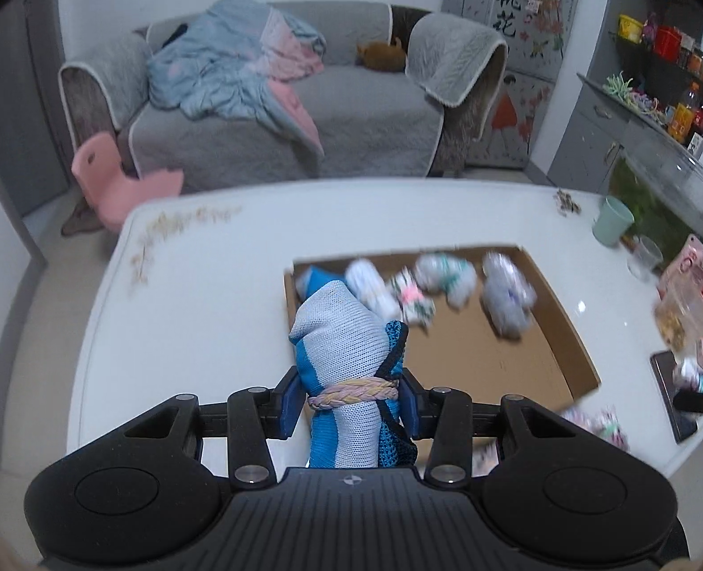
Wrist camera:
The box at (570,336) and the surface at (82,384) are 55.5 cm apart.
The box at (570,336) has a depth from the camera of 31.2 cm.
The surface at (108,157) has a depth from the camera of 75.8 cm.
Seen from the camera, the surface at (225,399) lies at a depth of 29.1 cm.
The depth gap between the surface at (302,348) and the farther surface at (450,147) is 103.9 cm.
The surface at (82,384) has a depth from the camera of 27.1 cm.
